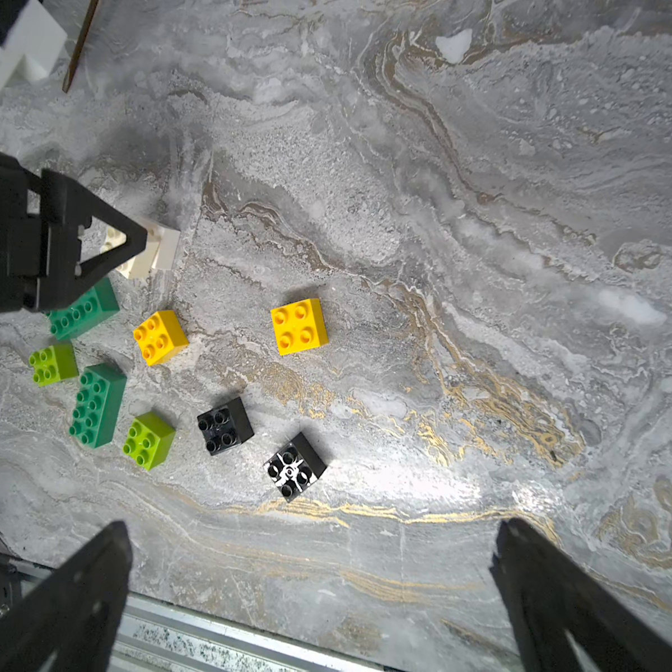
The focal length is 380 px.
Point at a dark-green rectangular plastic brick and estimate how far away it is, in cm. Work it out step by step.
Position in the image: (96, 306)
Edges: (51, 333), (114, 292)
Apparent size = sqrt((114 - 51)^2 + (333 - 292)^2) = 75 px
Real size ≈ 6.7 cm
Distance from the camera = focal length * real size / apparent size = 380 * 6.7 / 75 = 33.9 cm
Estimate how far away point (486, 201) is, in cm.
23.5
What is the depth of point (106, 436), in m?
0.35
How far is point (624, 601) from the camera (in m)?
0.22
